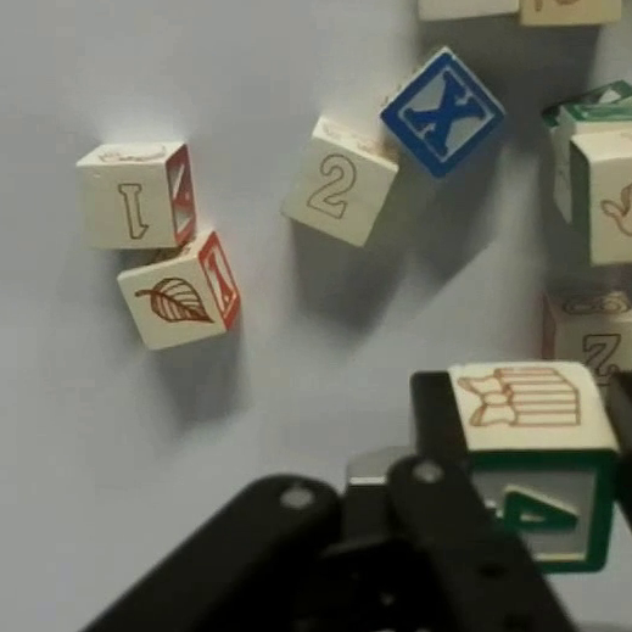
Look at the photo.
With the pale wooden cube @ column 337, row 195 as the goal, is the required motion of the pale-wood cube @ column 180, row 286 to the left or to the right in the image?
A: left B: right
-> B
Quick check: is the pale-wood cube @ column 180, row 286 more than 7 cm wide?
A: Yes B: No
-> B
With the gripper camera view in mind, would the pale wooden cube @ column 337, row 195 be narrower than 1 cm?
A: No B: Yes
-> A
